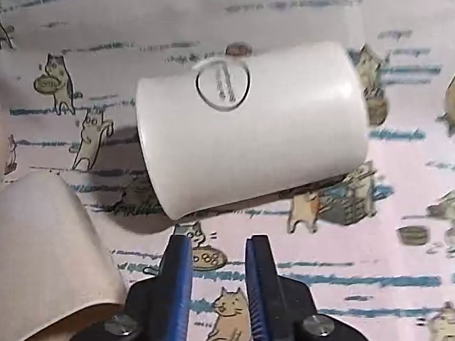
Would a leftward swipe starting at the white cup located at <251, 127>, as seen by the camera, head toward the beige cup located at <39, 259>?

Yes.

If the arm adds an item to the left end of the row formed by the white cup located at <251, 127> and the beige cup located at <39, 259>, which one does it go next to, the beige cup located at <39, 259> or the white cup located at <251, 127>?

The beige cup.

